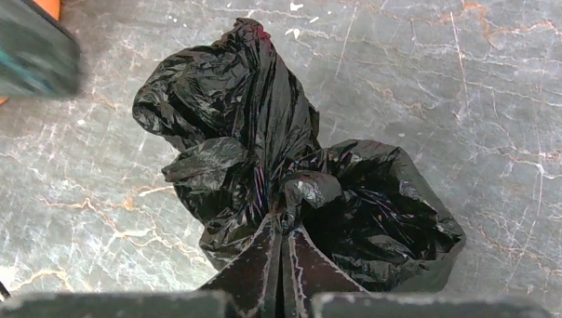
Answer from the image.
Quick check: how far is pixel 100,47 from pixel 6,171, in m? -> roughly 0.155 metres
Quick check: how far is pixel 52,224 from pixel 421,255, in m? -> roughly 0.347 metres
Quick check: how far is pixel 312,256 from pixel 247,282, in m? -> roughly 0.022 metres
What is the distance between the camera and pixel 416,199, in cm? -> roughly 12.8 centimetres
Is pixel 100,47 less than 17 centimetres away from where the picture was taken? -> no
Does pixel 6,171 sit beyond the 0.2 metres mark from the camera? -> yes
